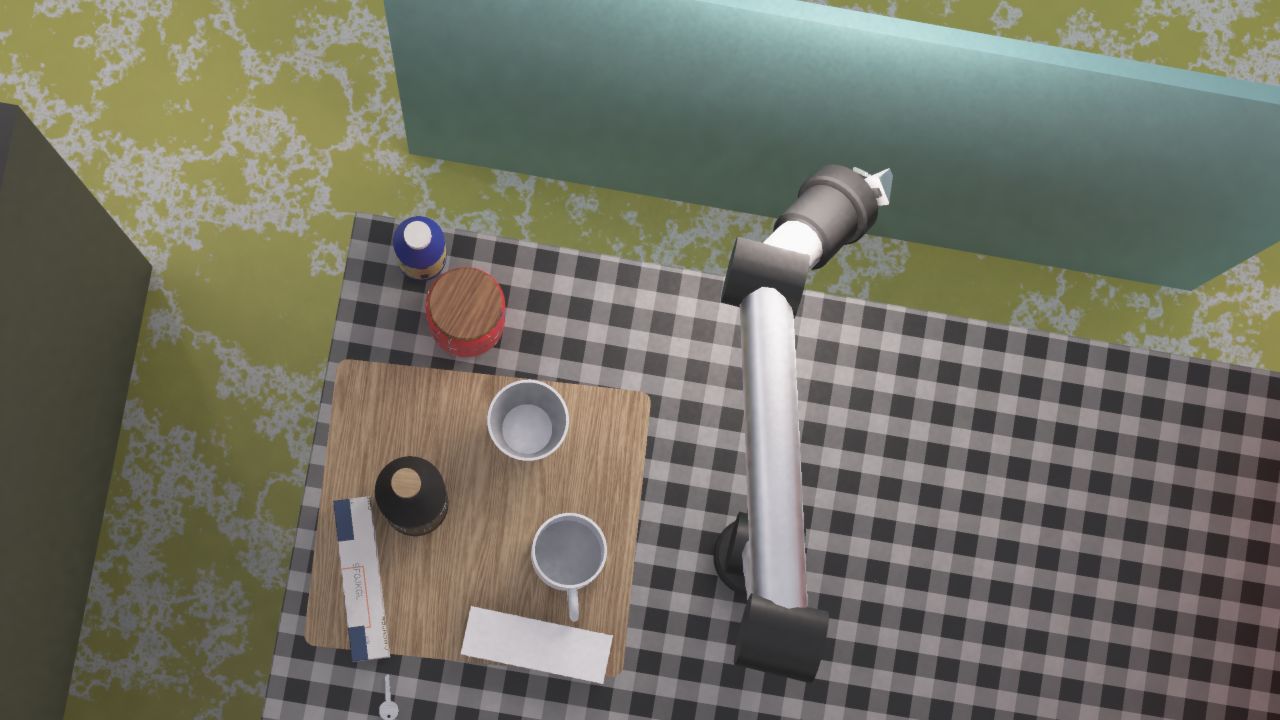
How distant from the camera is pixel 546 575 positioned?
280.8cm

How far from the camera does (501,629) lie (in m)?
2.768

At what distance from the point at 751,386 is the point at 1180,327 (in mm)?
1511

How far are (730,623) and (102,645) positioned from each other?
117.2 cm

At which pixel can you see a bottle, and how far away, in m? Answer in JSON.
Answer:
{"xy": [420, 248], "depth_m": 2.715}

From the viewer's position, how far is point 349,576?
276.0 cm

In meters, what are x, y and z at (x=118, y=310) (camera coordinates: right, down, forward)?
(-0.734, -0.070, 3.427)

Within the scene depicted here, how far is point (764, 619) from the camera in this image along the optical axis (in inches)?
89.96

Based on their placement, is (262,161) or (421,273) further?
(262,161)

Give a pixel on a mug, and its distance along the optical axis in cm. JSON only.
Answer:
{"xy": [569, 555], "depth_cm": 281.3}

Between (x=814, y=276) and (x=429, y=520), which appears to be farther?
(x=814, y=276)

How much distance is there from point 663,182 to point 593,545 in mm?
914

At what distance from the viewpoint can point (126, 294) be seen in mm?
3468

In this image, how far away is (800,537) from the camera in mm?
2339

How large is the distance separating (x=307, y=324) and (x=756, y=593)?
148.8cm

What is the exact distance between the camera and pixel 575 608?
273.5cm

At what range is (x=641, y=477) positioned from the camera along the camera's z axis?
2.834 m

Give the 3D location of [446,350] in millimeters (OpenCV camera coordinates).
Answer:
(-225, -11, 2824)

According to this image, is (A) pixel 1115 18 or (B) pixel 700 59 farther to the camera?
(A) pixel 1115 18
